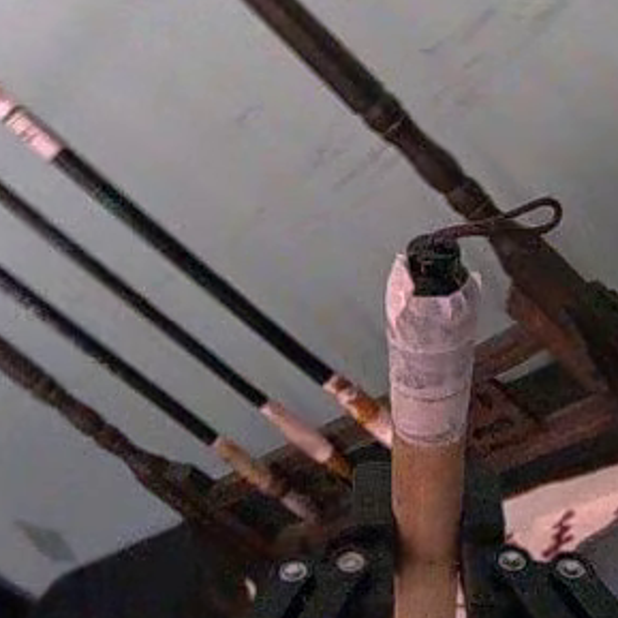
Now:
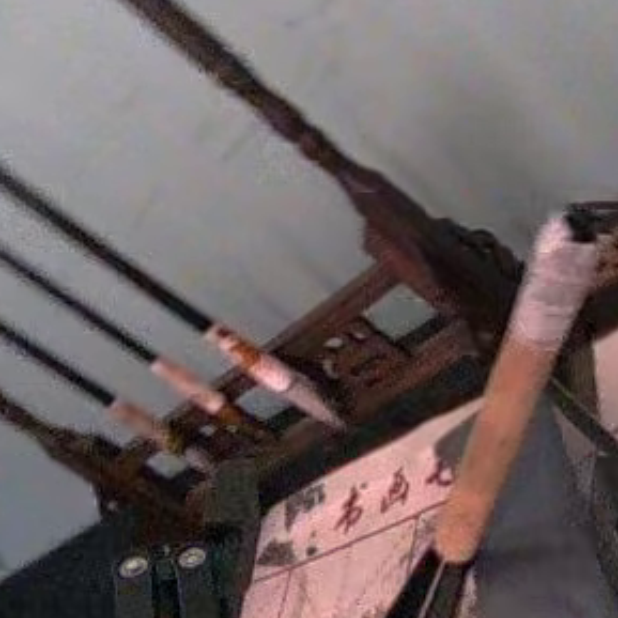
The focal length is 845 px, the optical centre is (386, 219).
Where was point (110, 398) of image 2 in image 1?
[212, 436]
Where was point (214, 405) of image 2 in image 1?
[323, 454]
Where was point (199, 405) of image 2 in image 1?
[306, 451]
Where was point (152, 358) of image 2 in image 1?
[262, 400]
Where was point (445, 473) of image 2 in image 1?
[567, 546]
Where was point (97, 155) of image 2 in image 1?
[209, 171]
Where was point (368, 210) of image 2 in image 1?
[515, 269]
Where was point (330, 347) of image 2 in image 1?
hidden
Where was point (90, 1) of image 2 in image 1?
[219, 14]
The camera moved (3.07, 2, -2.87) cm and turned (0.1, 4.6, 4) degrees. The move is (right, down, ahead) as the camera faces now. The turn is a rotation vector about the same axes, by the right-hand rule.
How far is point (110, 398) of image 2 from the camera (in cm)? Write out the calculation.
In image 1: (212, 436)
Lens distortion: small
Without the rotation = (212, 436) rotated by (-0.1, -4.6, -4) degrees = (156, 456)
Disparity in y = 456 − 398 = 58 px
Pixels from centre = 456 − 219 = 237 px
Depth = (focal length × move down − pixels from centre × move ahead) ÷ disparity = (845 × 2 − 237 × (-2.87)) ÷ 58 = (1690 − (-680.19)) ÷ 58 = 2370.19 ÷ 58 = 40.9 cm
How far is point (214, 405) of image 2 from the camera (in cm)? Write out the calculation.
In image 1: (323, 454)
Lens distortion: small
Without the rotation = (323, 454) rotated by (-0.1, -4.6, -4) degrees = (271, 464)
Disparity in y = 464 − 405 = 59 px
Pixels from centre = 464 − 219 = 245 px
Depth = (focal length × move down − pixels from centre × move ahead) ÷ disparity = (845 × 2 − 245 × (-2.87)) ÷ 59 = (1690 − (-703.15)) ÷ 59 = 2393.15 ÷ 59 = 40.6 cm
